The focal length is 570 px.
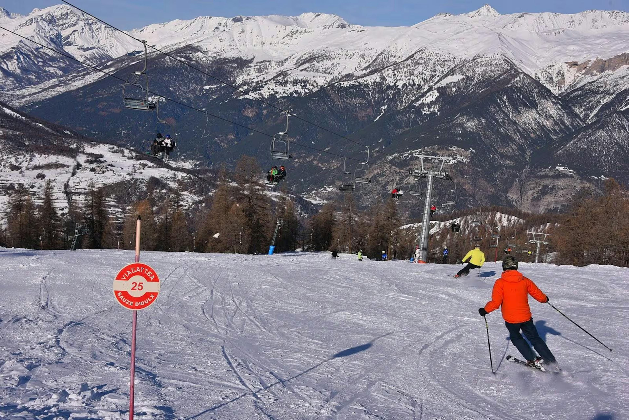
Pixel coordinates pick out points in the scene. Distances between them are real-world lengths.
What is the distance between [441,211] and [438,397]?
2095 inches

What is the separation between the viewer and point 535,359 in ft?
33.6

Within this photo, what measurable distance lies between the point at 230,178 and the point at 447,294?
2008 inches

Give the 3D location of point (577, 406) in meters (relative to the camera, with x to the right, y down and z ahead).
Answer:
(3.82, 2.85, 8.34)

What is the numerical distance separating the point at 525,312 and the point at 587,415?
237 centimetres

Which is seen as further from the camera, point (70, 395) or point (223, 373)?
point (223, 373)

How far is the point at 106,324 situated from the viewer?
1185 cm

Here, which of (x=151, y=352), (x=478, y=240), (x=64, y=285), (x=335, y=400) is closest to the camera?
(x=335, y=400)

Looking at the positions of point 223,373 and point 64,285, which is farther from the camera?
point 64,285

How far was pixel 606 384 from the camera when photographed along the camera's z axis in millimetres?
9430

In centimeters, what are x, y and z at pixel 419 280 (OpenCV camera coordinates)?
(421, 283, 2312)

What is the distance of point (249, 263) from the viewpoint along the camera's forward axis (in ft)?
86.8

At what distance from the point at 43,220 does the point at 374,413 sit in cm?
7102

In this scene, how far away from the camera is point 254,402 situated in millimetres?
7559

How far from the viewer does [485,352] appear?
11.5 m

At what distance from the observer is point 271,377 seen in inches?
351

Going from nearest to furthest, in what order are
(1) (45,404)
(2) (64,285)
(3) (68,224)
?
(1) (45,404) → (2) (64,285) → (3) (68,224)

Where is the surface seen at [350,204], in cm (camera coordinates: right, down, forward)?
(472, -69, 7431)

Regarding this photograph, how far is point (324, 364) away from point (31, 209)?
7318 centimetres

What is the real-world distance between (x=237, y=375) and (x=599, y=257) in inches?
2335

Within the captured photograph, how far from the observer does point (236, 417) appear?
6918 millimetres

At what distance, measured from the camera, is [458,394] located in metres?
8.73

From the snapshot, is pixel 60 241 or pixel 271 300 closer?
pixel 271 300
